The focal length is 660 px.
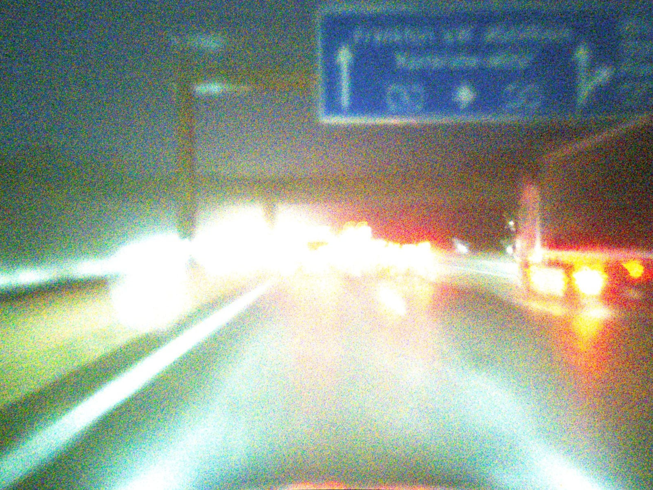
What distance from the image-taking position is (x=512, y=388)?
7.01 meters

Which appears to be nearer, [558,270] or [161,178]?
[558,270]

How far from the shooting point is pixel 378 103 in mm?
20534

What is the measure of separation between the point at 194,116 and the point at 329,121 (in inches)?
169

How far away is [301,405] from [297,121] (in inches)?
604

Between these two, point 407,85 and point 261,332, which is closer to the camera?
point 261,332

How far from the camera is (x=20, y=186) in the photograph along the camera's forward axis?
174ft

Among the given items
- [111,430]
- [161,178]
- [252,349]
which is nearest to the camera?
[111,430]

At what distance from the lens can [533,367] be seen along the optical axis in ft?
26.5

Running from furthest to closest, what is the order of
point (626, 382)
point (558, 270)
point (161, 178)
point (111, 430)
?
point (161, 178)
point (558, 270)
point (626, 382)
point (111, 430)

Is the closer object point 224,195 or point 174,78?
point 174,78

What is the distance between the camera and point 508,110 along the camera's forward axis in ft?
67.3

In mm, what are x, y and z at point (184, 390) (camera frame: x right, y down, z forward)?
(-1462, 1422, 6817)

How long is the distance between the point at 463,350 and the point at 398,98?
1241 cm

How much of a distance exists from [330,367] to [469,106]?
14.4 metres

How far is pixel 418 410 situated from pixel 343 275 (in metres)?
21.8

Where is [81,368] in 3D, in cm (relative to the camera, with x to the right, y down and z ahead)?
(-292, 141, 796)

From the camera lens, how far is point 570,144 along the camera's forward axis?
16811 millimetres

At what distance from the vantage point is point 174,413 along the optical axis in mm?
5904

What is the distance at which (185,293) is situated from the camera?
14973 millimetres

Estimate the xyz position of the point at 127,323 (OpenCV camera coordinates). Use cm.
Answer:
(-309, 116, 1031)

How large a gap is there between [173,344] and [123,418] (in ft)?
12.8

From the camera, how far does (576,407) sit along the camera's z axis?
20.5 ft
